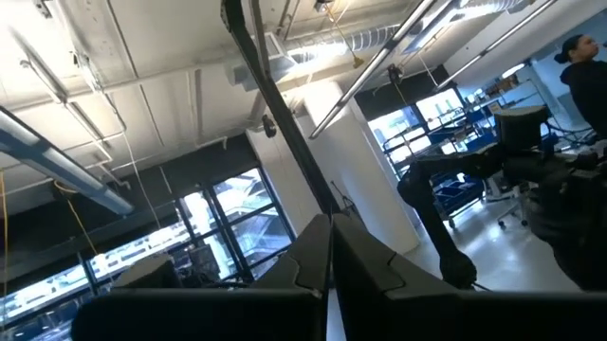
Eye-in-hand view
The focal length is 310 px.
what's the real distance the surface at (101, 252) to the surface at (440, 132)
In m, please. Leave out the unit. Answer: 5.34
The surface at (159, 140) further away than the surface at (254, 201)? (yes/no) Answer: no
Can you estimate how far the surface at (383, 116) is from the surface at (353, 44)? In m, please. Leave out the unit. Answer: 1.98
